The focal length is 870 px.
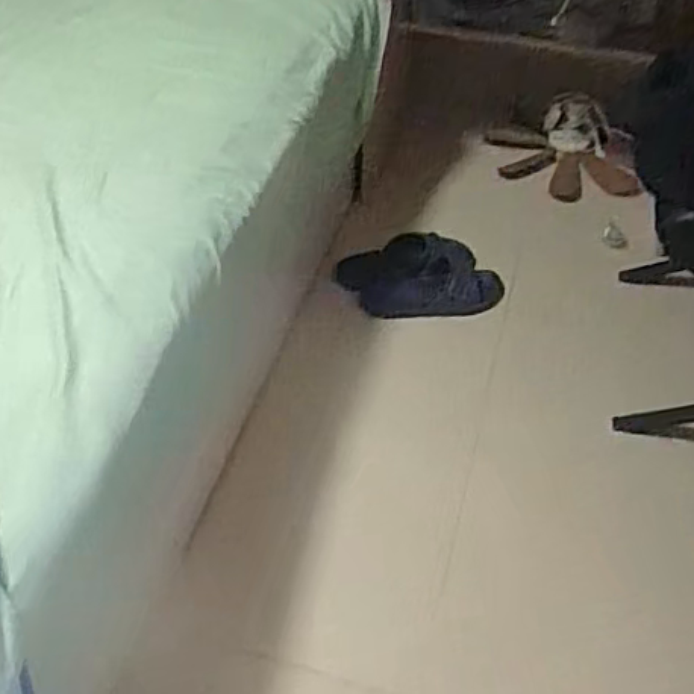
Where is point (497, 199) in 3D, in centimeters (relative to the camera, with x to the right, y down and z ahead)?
(35.3, -34.6, 203.8)

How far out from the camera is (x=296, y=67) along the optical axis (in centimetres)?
146.4

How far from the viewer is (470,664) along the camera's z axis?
1.27m

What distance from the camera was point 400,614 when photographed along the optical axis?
1.33 metres

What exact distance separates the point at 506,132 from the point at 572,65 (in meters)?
0.24

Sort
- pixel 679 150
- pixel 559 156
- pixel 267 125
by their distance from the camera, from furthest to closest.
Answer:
pixel 559 156
pixel 679 150
pixel 267 125

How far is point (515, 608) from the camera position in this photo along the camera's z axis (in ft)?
4.46

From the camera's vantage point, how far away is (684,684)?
4.019 feet

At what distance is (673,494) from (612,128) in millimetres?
886

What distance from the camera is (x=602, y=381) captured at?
1.58m

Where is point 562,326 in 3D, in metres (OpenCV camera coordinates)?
(0.416, -0.039, 1.682)

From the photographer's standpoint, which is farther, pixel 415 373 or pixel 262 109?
pixel 415 373

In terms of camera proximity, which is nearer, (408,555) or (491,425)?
(408,555)

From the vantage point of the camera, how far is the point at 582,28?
181.9cm

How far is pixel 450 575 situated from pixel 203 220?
68.6cm

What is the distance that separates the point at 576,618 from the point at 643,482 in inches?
10.81

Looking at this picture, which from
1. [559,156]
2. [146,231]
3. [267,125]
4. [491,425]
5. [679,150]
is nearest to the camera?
[146,231]

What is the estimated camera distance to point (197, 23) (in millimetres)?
1537

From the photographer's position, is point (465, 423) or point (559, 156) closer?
point (465, 423)

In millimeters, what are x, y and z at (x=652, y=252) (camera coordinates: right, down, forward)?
(637, -198, 1823)

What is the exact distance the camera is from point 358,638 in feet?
4.19

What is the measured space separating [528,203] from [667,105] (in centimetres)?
35.7

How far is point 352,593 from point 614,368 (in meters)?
0.63
